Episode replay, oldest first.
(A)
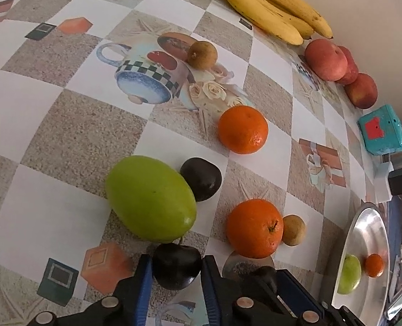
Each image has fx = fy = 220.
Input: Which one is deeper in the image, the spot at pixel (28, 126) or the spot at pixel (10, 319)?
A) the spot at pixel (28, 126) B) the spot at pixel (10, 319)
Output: A
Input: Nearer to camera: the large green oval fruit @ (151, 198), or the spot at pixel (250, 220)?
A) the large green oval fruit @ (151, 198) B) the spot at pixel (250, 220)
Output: A
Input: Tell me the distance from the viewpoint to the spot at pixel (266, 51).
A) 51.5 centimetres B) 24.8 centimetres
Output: B
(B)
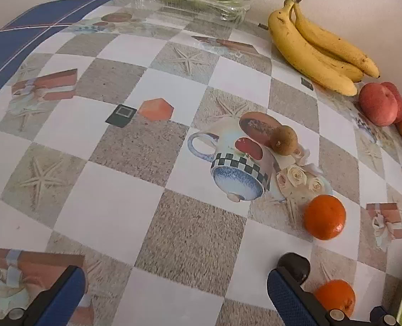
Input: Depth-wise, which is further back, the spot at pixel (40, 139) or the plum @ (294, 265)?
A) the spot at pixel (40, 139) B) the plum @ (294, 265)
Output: A
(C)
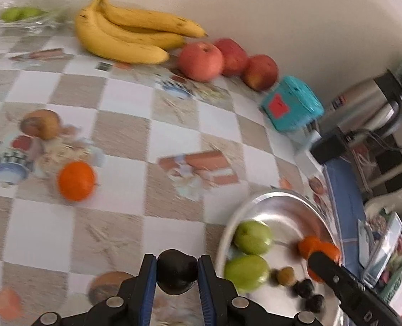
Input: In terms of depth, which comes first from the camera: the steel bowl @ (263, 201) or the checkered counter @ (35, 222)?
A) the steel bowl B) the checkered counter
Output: B
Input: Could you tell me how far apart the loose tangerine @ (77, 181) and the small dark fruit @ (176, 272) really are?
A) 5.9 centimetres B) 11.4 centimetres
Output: B
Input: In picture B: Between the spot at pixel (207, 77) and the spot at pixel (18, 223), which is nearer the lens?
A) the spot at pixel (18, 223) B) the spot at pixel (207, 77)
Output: A
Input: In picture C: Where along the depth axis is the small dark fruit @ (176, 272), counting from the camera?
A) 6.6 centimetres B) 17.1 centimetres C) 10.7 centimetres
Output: C
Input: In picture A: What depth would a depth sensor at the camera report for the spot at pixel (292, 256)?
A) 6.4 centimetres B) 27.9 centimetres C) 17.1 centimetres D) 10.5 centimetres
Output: C
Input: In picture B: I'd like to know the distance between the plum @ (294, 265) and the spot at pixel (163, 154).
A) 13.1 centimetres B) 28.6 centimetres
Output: A
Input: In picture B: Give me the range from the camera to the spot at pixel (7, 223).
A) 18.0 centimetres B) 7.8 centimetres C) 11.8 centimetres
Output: C
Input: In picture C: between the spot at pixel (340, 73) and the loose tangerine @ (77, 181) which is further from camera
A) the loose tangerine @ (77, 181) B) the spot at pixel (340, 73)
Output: B
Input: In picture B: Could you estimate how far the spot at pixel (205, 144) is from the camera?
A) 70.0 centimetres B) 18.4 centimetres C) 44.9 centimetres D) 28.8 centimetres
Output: B
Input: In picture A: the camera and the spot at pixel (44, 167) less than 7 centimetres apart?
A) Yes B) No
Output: B
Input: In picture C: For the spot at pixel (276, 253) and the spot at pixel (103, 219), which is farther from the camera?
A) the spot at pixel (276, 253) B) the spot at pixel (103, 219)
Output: A
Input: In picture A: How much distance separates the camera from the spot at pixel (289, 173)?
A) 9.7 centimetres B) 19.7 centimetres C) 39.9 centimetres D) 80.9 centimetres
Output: B
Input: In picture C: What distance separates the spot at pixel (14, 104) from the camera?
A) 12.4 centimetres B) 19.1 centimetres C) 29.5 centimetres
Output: B
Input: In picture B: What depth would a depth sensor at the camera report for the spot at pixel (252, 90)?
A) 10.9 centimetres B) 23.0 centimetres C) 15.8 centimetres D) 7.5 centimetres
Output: B
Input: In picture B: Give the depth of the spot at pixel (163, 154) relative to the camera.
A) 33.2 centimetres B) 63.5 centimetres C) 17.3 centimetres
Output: C
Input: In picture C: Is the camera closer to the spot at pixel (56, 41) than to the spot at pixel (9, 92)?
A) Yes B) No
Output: B
